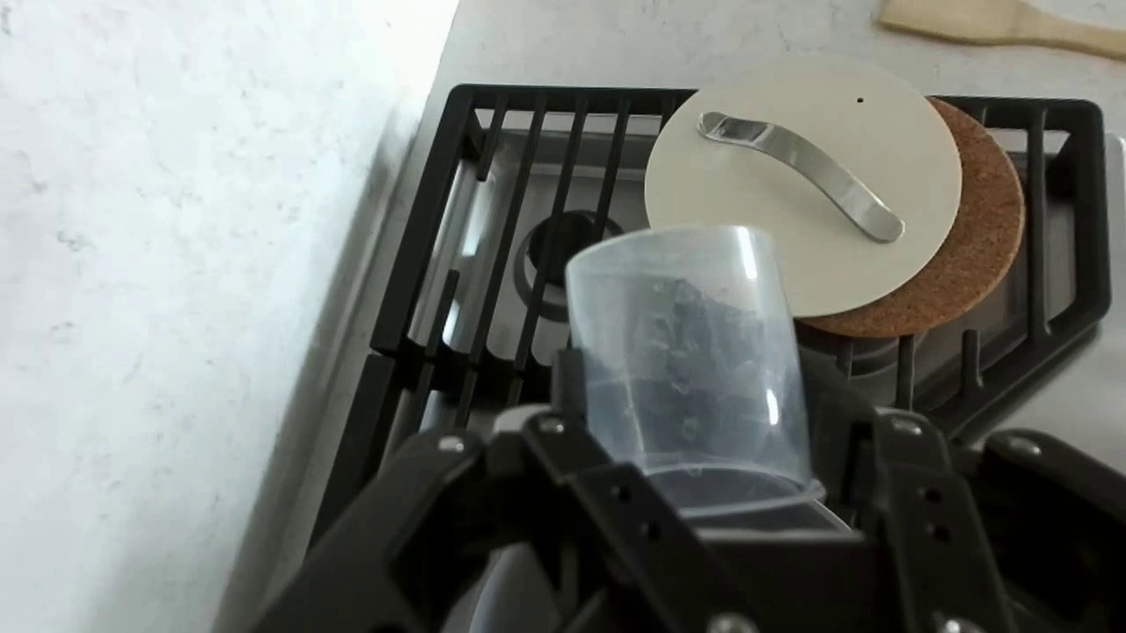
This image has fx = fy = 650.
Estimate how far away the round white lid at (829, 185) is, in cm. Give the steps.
Actual size ≈ 19.7 cm
Opposite edges: (690, 98), (934, 252)
Size in the image = √((934 - 690)² + (252 - 98)²) = 289 px
Distance from the camera = focal length · actual size / size in the image = 650 · 19.7 / 289 = 44.3 cm
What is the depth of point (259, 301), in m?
0.45
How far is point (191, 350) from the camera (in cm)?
40.5
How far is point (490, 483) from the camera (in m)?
0.12
